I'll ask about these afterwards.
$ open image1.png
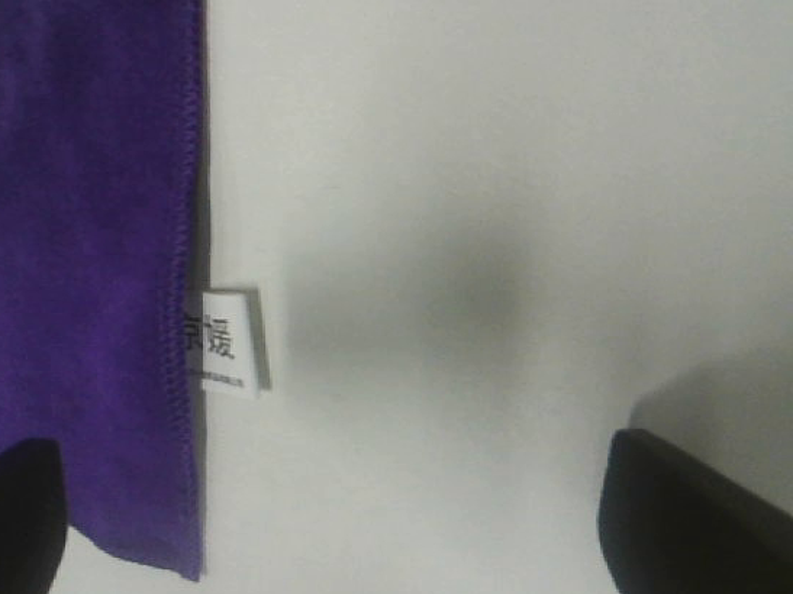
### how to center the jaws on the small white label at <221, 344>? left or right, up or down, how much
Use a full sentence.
Lining up the fingers on the small white label at <221, 344> means moving them 2.2 cm to the left and 0.9 cm up.

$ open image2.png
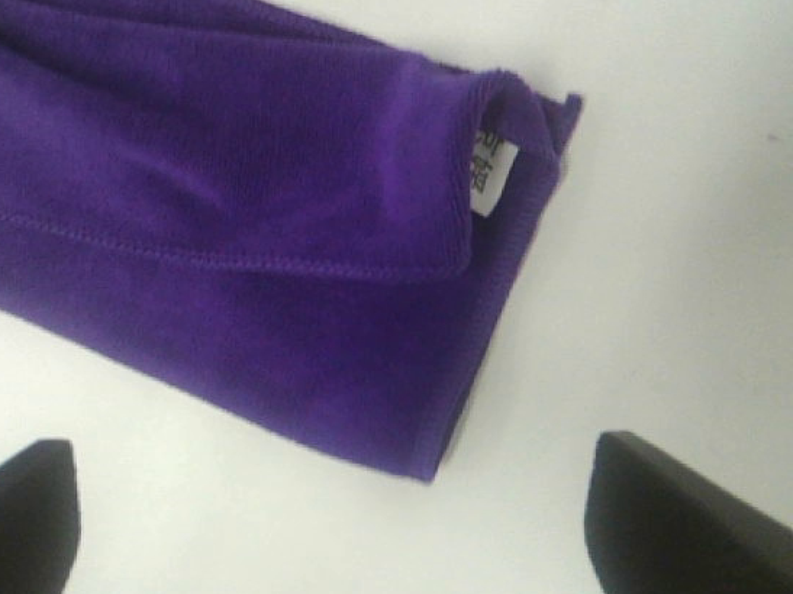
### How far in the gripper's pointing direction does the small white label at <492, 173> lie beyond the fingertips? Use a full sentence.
The along-axis distance from the fingertips to the small white label at <492, 173> works out to 11.4 cm.

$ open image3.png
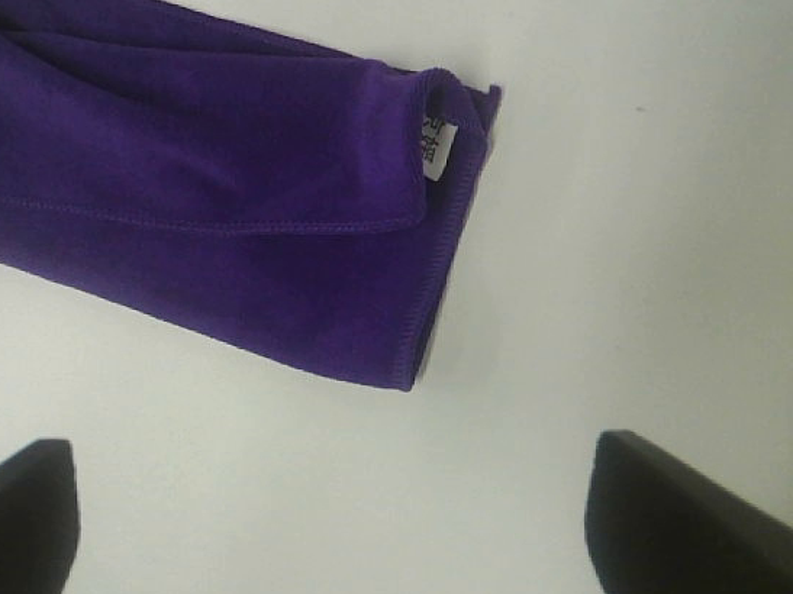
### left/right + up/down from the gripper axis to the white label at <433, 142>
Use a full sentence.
The planar move that aligns the end effector with the white label at <433, 142> is 4.5 cm to the right and 2.8 cm up.

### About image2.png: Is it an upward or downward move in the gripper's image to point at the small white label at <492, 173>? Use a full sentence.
Per the wrist feed, pointing the jaws at the small white label at <492, 173> needs a move up.

